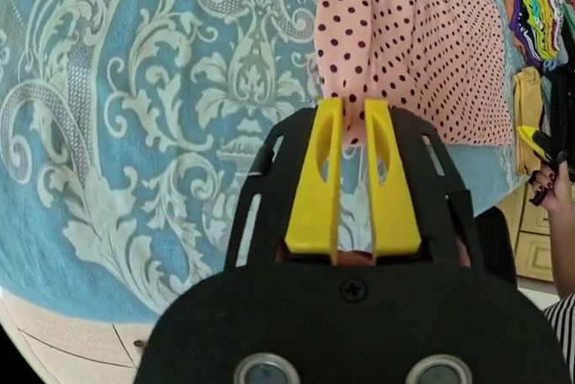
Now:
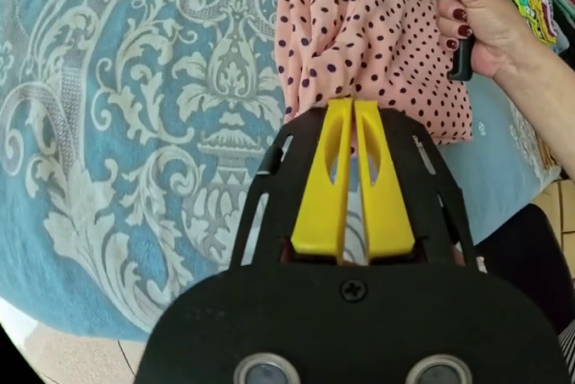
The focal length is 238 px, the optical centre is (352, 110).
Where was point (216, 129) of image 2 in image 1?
[235, 136]
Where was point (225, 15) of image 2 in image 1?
[247, 10]
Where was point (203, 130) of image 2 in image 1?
[221, 137]
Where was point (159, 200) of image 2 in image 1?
[180, 205]
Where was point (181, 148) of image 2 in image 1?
[201, 155]
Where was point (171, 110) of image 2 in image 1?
[190, 116]
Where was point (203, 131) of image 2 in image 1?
[222, 138]
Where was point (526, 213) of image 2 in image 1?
[487, 215]
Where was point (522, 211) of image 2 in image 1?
[485, 213]
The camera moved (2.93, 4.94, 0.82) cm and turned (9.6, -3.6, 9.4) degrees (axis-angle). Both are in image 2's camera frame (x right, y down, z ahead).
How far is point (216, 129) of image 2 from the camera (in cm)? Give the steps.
Same point in image 1: (235, 136)
Lens distortion: too large to triangulate
Estimated depth ~ 16.4 cm
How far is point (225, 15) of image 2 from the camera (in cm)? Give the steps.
Same point in image 1: (247, 10)
Lens distortion: too large to triangulate
Estimated depth ~ 19.4 cm
